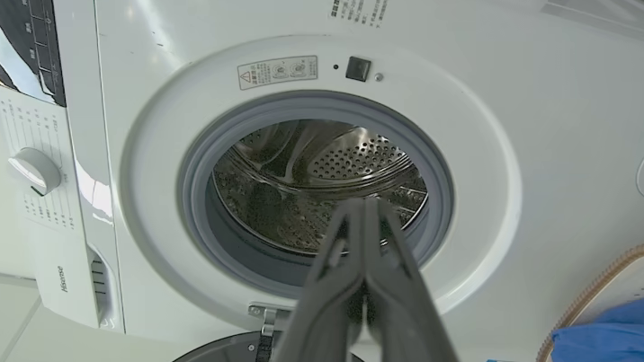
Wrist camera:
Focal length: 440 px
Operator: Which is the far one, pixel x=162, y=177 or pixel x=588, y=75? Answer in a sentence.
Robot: The farther one is pixel x=162, y=177.
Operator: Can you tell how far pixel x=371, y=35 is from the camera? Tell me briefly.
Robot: Approximately 398 mm.
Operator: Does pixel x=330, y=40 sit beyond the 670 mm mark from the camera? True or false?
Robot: False
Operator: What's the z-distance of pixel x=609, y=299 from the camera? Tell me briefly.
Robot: About 502 mm from the camera.
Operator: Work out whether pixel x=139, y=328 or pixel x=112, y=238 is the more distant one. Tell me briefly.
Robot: Pixel x=139, y=328, I'd say.
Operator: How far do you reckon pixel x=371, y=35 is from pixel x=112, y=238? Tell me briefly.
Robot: About 409 mm, straight-line.
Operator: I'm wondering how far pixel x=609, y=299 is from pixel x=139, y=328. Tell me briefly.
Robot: Around 647 mm, point to point.
